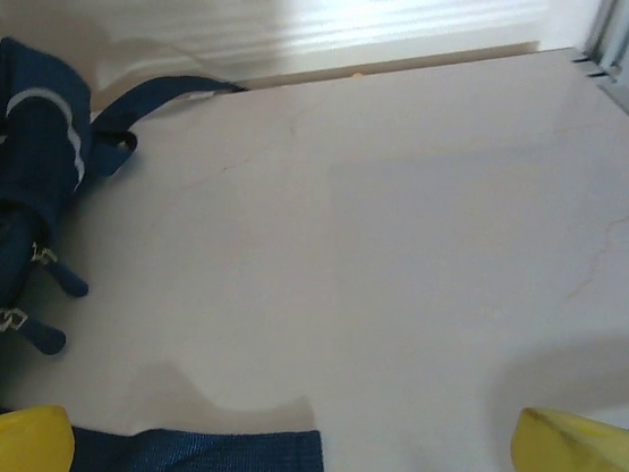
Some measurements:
### gripper pushed 2.9 centimeters where it points... still short of the loose strap?
Yes.

### I need to point straight at the loose strap. How much left/right, how much up/down? In cm, please. No need to be exact.
left: 4, down: 8

